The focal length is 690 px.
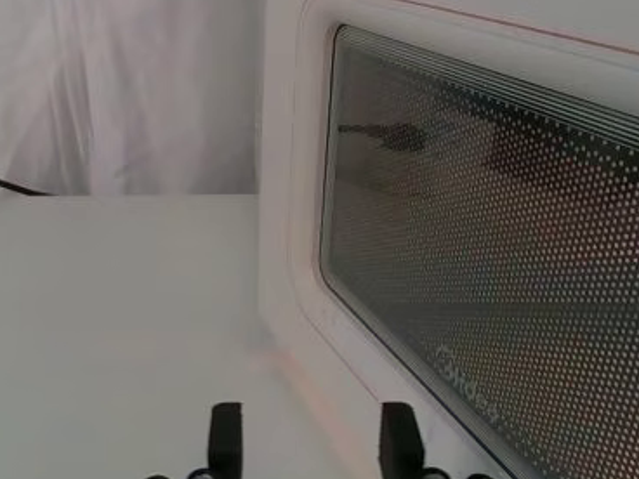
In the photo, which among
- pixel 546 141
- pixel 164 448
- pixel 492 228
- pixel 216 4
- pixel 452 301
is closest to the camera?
pixel 546 141

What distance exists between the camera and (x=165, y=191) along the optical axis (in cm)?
68.1

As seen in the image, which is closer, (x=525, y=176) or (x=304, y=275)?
(x=525, y=176)

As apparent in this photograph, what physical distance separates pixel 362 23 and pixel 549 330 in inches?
5.36

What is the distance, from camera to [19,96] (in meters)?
0.621

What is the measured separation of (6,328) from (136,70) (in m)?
0.305

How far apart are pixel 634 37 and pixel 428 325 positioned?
0.133 metres

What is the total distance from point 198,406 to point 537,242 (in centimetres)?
21.3

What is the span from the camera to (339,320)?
12.73 inches

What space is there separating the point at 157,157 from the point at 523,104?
1.684 feet

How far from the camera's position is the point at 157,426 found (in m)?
0.343

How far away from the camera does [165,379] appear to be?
0.377 meters

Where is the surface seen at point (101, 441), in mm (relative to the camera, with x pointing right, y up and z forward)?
(-105, -97, 331)

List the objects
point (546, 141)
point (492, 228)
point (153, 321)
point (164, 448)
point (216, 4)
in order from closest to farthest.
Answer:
1. point (546, 141)
2. point (492, 228)
3. point (164, 448)
4. point (153, 321)
5. point (216, 4)

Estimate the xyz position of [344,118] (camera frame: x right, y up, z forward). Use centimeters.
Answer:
(1.1, 5.3, 30.0)

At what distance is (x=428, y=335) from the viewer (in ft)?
0.869

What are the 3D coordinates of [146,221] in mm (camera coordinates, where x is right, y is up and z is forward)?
(-143, 15, 564)

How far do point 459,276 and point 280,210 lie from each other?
0.452 feet

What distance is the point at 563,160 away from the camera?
194 millimetres

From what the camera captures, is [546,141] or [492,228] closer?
[546,141]

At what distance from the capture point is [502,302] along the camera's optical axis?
22.5 centimetres

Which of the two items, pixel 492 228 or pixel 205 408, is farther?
pixel 205 408

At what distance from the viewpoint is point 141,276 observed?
47.8 centimetres
